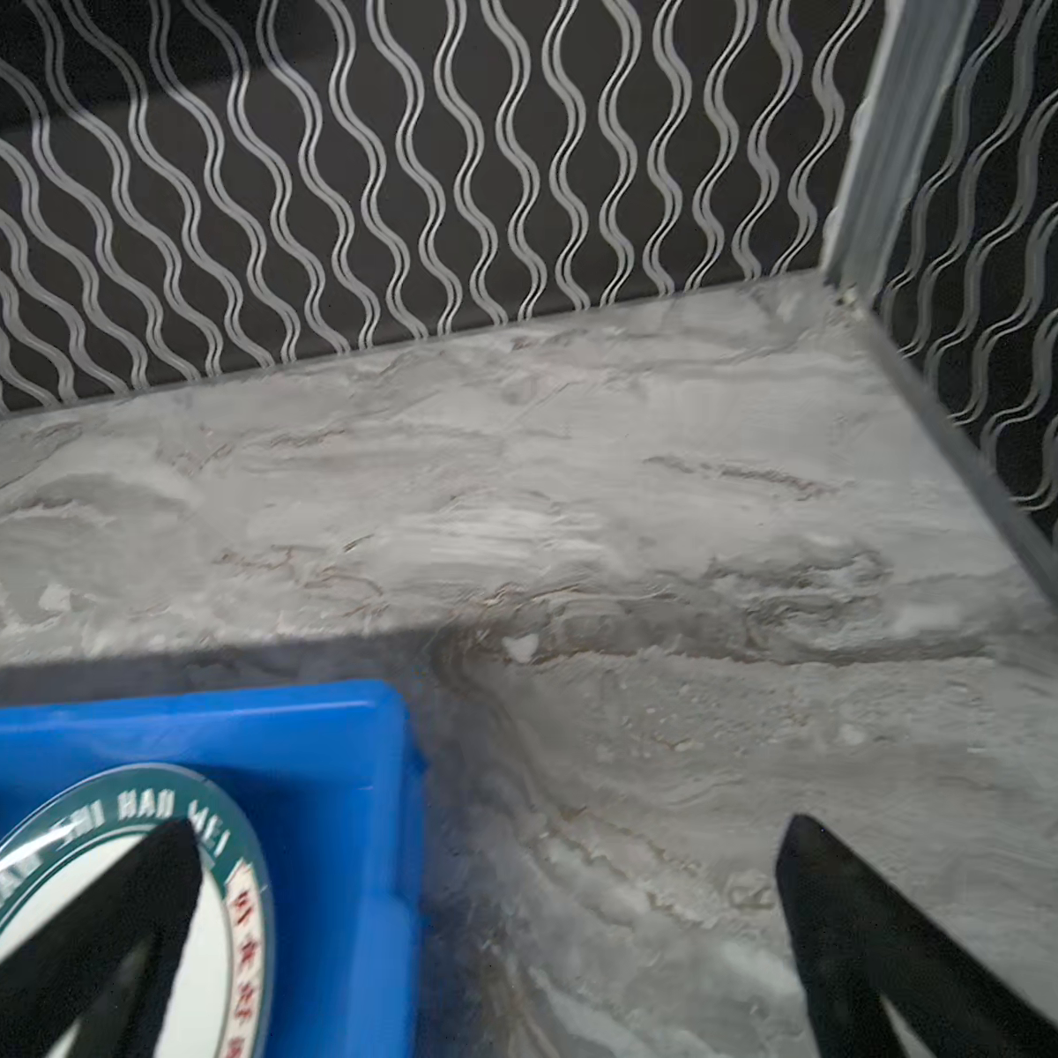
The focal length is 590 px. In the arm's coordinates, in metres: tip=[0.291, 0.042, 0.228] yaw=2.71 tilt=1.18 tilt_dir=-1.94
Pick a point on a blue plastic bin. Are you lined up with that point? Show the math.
Blue plastic bin: at (313, 755)
Going straight down, the gripper lands at: (562, 977)
Error right in the image ≈ -0.110 m
Error up in the image ≈ 0.081 m
Image right, in the arm's axes = (cos(yaw), sin(yaw)) = (cos(2.71), sin(2.71)) = (-0.908, 0.418)
Image up, in the arm's axes = (-sin(yaw), cos(yaw)) = (-0.418, -0.908)
Move = error right * image right + error up * image up = -0.110 * (-0.908, 0.418) + 0.081 * (-0.418, -0.908) = (0.066, -0.120) m
New position = tip + move = (0.291, 0.042) + (0.066, -0.120) = (0.357, -0.078) m
Length of the move = sqrt(0.066^2 + (-0.120)^2) = 0.137 m
Lined up (within 0.02 m)? 0.137 >= 0.02, so no
